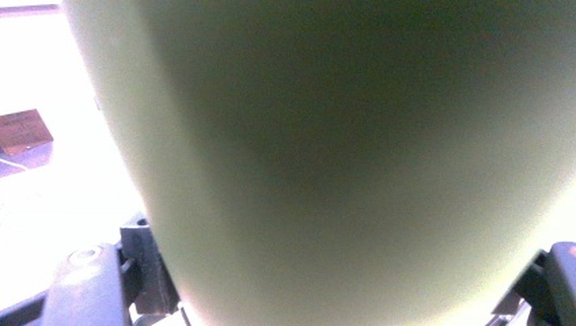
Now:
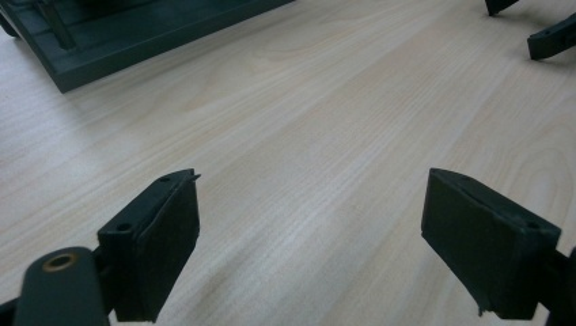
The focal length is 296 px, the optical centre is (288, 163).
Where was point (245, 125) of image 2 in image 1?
out of view
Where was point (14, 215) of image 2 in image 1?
out of view
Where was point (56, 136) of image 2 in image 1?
out of view
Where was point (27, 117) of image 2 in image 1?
out of view
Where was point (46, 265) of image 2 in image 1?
on the gripper
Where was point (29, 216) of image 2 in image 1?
out of view
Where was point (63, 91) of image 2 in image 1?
out of view
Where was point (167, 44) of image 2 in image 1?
out of view
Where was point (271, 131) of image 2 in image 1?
out of view
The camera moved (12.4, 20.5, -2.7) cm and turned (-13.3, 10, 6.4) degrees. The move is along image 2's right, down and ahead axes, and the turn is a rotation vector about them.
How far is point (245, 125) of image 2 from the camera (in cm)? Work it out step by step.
In image 1: out of view, so can't triangulate
Depth by eye: about 17.7 cm
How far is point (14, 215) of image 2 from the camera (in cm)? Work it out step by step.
In image 1: out of view, so can't triangulate
Depth by eye: about 13.2 cm
